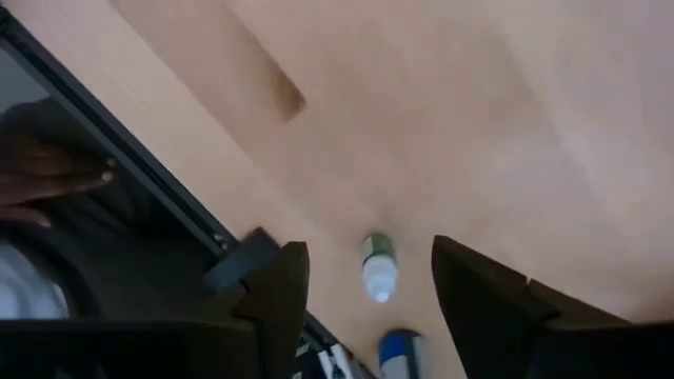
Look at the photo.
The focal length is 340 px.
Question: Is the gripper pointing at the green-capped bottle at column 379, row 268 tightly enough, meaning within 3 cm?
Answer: No.

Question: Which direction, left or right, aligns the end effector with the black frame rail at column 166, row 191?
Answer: Left.

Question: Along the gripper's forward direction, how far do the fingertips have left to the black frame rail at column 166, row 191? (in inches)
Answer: 3.5 in.

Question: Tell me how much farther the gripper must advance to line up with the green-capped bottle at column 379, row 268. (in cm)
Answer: 5.6 cm.

